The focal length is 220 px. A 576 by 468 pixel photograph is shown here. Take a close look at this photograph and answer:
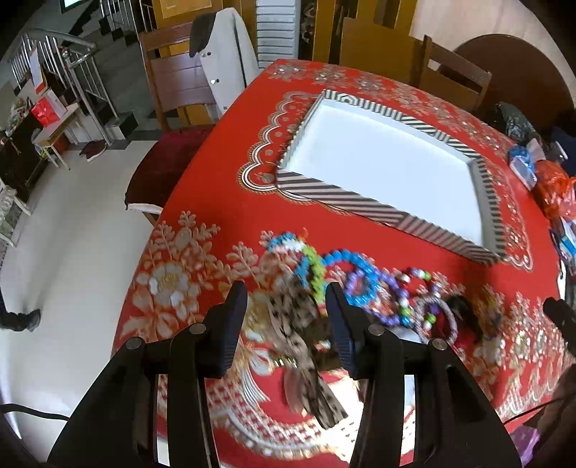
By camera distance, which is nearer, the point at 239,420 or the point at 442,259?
the point at 239,420

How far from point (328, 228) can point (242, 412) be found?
21.0cm

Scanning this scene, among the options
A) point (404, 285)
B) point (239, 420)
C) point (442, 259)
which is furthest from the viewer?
point (442, 259)

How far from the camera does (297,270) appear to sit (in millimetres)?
211

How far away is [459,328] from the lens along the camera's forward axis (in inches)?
7.09

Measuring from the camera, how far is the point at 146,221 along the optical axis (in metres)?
1.100

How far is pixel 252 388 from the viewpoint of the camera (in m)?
0.165

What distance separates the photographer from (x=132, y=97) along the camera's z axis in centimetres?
148.0

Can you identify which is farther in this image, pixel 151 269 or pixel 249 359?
pixel 151 269

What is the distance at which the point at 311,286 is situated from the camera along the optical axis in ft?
0.661

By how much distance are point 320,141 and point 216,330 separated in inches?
11.63

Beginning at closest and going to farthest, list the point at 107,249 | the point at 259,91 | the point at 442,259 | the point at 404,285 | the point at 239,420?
the point at 239,420
the point at 404,285
the point at 442,259
the point at 259,91
the point at 107,249

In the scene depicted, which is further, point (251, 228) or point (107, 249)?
point (107, 249)

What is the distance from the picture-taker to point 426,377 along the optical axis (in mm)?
55

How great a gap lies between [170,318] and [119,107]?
2250mm

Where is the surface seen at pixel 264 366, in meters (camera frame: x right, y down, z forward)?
(-0.019, 0.118, 0.176)

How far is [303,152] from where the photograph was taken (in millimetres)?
289

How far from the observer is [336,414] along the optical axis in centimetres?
12.9

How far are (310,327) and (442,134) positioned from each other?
0.388 m

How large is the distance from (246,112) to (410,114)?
13.67 inches

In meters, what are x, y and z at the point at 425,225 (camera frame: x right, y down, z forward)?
(0.154, -0.011, 0.209)

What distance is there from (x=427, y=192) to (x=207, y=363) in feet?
1.067

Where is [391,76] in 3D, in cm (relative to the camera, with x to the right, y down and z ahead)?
(48.1, -71.8, 72.8)
